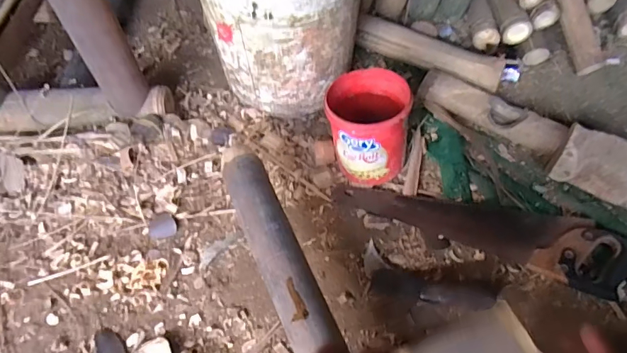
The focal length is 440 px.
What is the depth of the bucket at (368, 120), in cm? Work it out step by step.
Endpoints: (368, 68), (368, 186)
Physical size ≈ 21.4 cm
Size in pixels = 186 - 68 = 118 px
Distance from the camera = focal length * physical size / size in pixels = 440 * 21.4 / 118 = 79.8 cm
